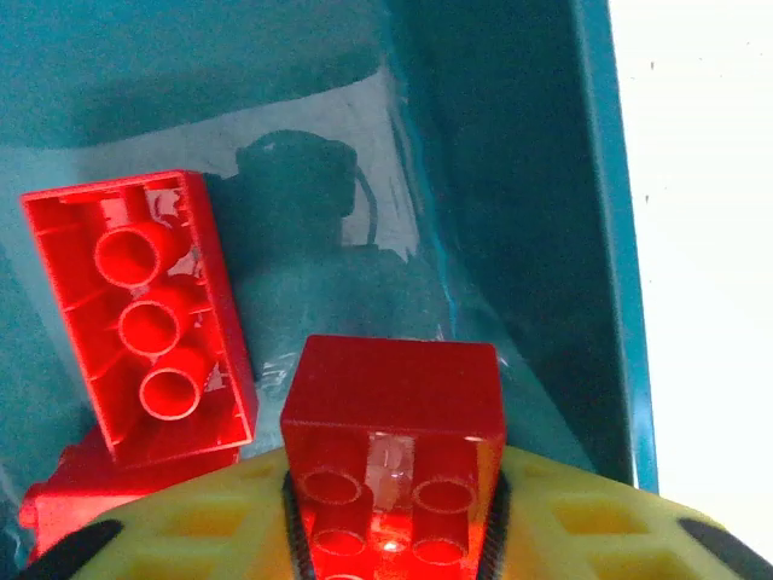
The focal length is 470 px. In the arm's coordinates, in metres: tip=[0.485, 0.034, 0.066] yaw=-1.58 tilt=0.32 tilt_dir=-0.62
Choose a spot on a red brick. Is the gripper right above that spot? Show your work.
Red brick: pixel (393, 406)
Where the gripper would land: (395, 470)
Offset right in the image ≈ -0.003 m
Offset up in the image ≈ 0.022 m
Image right, in the arm's axes = (cos(yaw), sin(yaw)) = (cos(-1.58), sin(-1.58)) = (-0.009, -1.000)
Image up, in the arm's axes = (-sin(yaw), cos(yaw)) = (1.000, -0.009)
Move = offset right × image right + offset up × image up = -0.003 × (-0.009, -1.000) + 0.022 × (1.000, -0.009) = (0.022, 0.003) m
Target = tip + move = (0.485, 0.034) + (0.022, 0.003) = (0.507, 0.037) m
Length of the move = √(0.022² + 0.003²) = 0.022 m
Lined up (within 0.02 m)? 0.022 ≥ 0.02, so no
